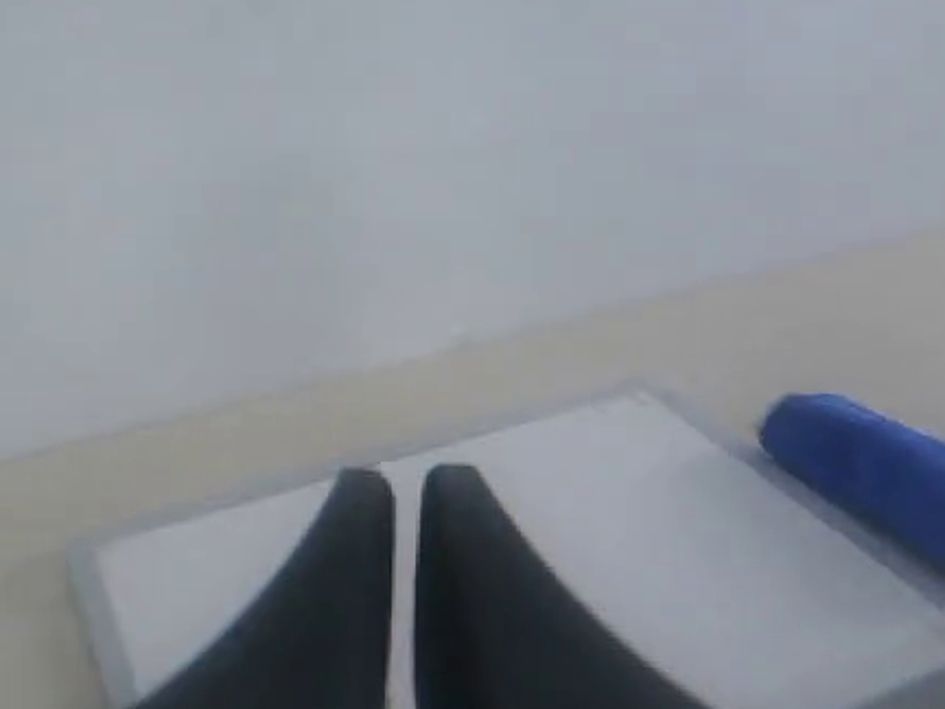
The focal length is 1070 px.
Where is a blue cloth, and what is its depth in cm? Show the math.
Location: (908, 484)
Edges: (879, 533), (931, 435)
Apparent size = sqrt((931 - 879)^2 + (533 - 435)^2) = 111 px
True size: about 6.1 cm
Distance from the camera = focal length * true size / apparent size = 1070 * 6.1 / 111 = 58.8 cm
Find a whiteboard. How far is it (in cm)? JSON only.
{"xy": [679, 565], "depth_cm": 57.5}
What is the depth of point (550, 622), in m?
0.09
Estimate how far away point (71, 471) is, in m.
0.68
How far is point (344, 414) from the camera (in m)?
0.73
